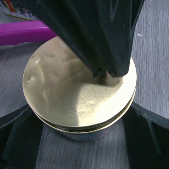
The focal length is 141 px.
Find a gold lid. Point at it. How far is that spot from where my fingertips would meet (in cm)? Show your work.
Where the fingertips would meet: pixel (84, 101), depth ≈ 14.9 cm
Gold lid: pixel (76, 90), depth ≈ 9.2 cm
Ahead = object depth - fingertip depth = 9.2 - 14.9 = -5.7 cm
Right of the fingertips ≈ -0.3 cm
Down from the fingertips ≈ -1.4 cm
Distance = sqrt(ahead^2 + right^2 + down^2) = sqrt((-5.7)^2 + (-0.3)^2 + (-1.4)^2) = 5.9 cm
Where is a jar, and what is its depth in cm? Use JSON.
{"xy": [80, 134], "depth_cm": 9.3}
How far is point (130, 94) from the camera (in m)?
0.088
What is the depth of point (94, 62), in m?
0.084
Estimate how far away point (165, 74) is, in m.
0.169
